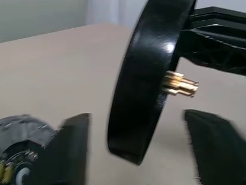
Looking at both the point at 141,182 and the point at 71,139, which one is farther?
the point at 141,182

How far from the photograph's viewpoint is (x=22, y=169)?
0.499ft

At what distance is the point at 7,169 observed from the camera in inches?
5.65

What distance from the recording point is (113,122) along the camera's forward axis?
102 millimetres

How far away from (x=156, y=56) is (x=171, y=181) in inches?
7.58

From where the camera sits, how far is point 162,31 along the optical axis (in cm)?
9.4

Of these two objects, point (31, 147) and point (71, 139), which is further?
point (31, 147)

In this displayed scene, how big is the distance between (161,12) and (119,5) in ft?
2.843

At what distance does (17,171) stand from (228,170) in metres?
0.132

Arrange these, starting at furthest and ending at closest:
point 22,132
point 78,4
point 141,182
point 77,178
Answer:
point 78,4, point 141,182, point 22,132, point 77,178

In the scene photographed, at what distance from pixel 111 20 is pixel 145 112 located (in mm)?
920

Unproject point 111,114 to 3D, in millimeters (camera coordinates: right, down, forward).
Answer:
(-5, 10, 100)

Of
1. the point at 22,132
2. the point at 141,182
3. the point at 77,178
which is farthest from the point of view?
the point at 141,182

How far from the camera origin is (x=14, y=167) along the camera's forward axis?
0.486 feet

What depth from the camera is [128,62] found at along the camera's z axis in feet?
0.309

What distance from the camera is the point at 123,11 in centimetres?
90.4

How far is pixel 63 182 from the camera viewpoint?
0.073 m

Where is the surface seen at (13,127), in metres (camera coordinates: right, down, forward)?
(-0.076, 0.024, 0.153)

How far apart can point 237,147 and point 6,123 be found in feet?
0.457

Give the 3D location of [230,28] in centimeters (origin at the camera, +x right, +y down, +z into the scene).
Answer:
(5.0, -2.9, 10.7)

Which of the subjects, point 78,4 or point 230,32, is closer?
point 230,32

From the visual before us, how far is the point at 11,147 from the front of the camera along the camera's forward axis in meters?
0.149

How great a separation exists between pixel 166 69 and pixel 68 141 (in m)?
0.047
